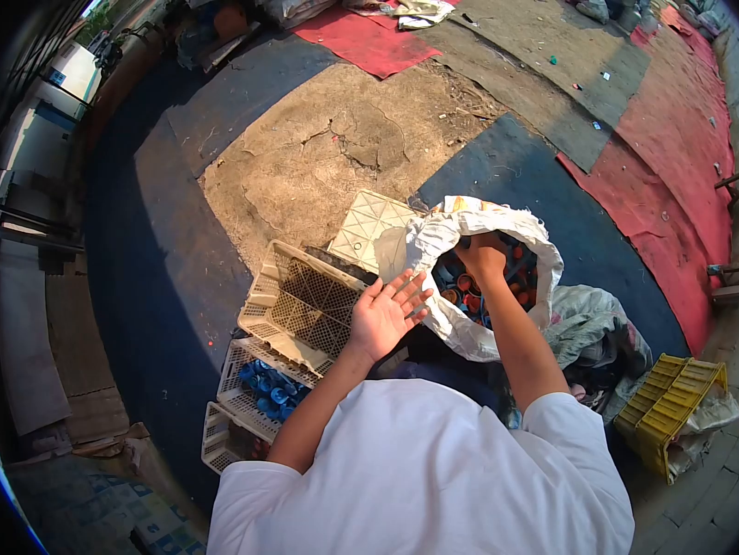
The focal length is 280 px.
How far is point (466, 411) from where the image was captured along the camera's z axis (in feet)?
1.15

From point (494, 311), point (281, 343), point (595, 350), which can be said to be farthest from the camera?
point (281, 343)

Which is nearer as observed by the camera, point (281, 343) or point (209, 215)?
point (281, 343)

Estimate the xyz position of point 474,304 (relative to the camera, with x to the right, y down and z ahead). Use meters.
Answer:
(0.253, 0.065, 0.649)

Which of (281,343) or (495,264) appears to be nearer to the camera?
(495,264)

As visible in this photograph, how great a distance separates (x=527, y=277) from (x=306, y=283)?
809 mm

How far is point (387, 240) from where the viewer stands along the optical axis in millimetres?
626

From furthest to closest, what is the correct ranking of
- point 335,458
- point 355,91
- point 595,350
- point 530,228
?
point 355,91, point 595,350, point 530,228, point 335,458

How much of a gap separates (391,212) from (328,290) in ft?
1.46

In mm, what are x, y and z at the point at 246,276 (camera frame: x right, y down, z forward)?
(-764, -6, 1643)

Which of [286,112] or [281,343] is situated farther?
[286,112]

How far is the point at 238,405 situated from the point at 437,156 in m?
1.64

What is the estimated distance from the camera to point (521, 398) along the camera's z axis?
34.3 cm

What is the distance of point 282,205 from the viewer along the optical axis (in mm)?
1658

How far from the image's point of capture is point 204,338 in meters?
1.75

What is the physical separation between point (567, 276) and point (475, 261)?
3.785 ft

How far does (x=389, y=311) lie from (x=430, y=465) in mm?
301

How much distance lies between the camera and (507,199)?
4.744ft

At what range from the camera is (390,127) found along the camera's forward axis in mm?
1590

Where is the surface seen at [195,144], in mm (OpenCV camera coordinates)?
(-1489, -1109, 1870)

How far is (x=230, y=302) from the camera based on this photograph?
5.654 feet

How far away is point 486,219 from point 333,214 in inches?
47.31

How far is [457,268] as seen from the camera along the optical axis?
26.04 inches
